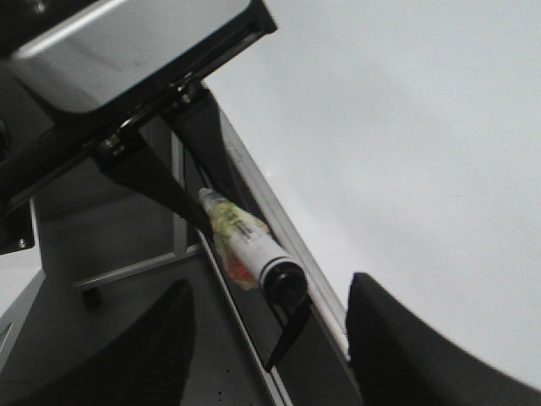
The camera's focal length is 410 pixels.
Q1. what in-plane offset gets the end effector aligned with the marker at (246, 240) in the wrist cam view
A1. 1.0 cm to the left, 0.3 cm up

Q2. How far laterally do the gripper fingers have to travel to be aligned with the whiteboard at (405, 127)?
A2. 11.8 cm to the right

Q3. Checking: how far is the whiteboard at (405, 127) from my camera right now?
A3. 36.2 cm

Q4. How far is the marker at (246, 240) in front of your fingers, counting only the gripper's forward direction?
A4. 3.5 cm

